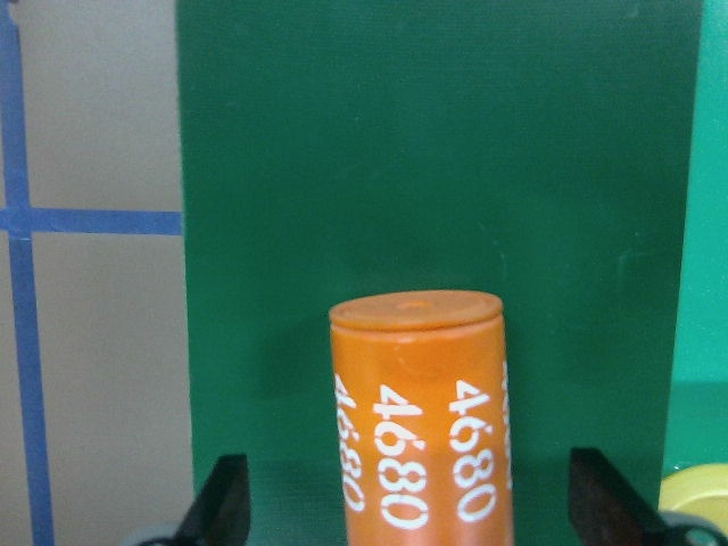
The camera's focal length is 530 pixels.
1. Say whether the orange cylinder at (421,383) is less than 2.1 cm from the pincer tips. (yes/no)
no
